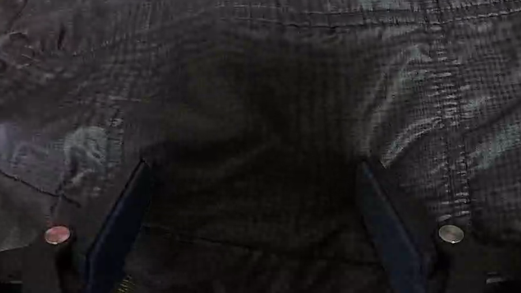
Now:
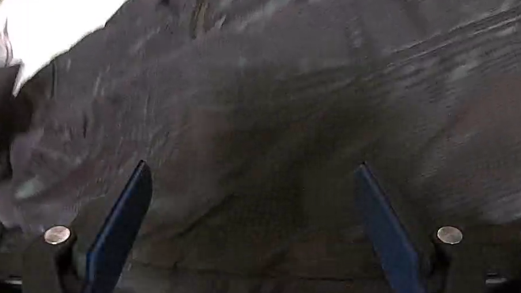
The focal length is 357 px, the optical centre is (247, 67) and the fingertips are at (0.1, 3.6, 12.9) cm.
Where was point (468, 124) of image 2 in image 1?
out of view
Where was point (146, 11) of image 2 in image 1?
out of view
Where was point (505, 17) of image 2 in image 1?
out of view
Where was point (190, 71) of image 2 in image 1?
out of view
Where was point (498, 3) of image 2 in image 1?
out of view
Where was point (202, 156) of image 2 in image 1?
[218, 90]
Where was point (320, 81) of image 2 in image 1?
[377, 22]
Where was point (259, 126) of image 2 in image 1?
[299, 62]
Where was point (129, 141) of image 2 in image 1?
[123, 62]
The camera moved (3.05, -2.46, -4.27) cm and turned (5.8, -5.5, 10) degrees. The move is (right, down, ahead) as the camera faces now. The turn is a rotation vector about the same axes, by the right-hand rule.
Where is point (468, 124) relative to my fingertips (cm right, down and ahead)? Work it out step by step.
Same point in image 1: out of view, so can't triangulate
Depth ~ 13.4 cm
Right of the camera ~ 9.8 cm
Down from the camera ~ 2.5 cm
Offset = (right, down, depth) - fingertips = (9.8, 2.5, 13.4) - (0.1, 3.6, 12.9) = (9.7, -1.1, 0.5) cm
Between the fingers? no
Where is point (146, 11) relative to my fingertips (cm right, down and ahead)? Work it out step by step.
Same point in image 1: out of view, so can't triangulate
Depth ~ 33.6 cm
Right of the camera ~ -9.8 cm
Down from the camera ~ -5.5 cm
Offset = (right, down, depth) - fingertips = (-9.8, -5.5, 33.6) - (0.1, 3.6, 12.9) = (-9.9, -9.1, 20.7) cm
Between the fingers? no
